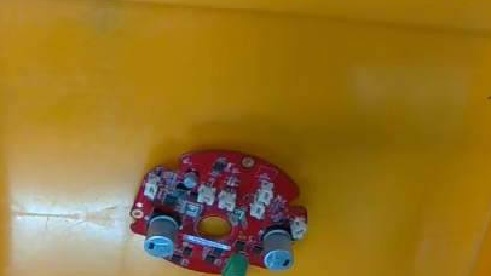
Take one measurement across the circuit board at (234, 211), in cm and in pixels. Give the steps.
Actual size ~ 9.3 cm
Edge pixels: (131, 211), (306, 211)
Size in pixels = 306 - 131 = 175 px
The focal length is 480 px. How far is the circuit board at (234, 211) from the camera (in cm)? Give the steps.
Depth = focal length * actual size / size in pixels = 480 * 9.3 / 175 = 25.5 cm
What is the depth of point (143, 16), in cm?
22.1
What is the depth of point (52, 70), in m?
0.228
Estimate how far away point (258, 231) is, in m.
0.253
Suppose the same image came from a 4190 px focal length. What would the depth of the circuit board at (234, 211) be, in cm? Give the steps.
Depth = focal length * actual size / size in pixels = 4190 * 9.3 / 175 = 222.7 cm
